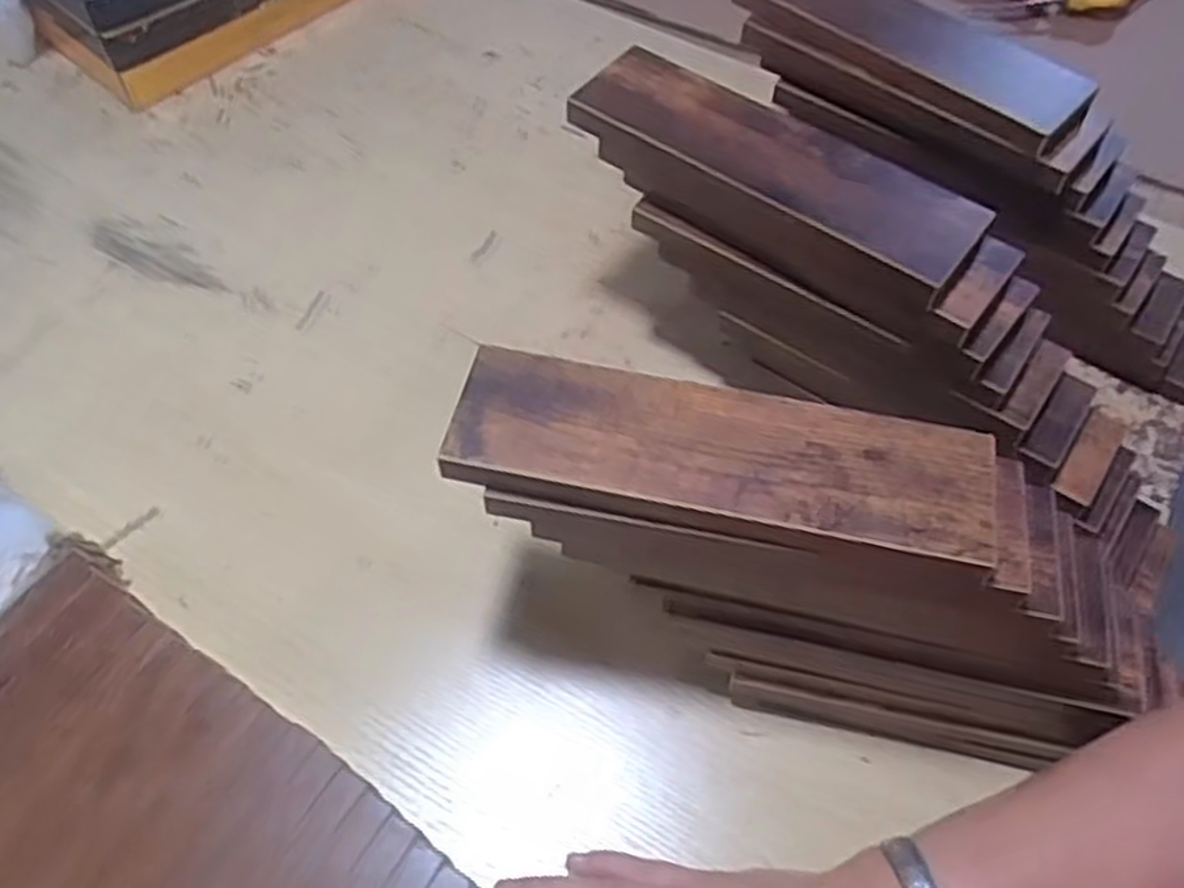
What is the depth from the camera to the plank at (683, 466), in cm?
36.6
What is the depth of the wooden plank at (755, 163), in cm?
46.2
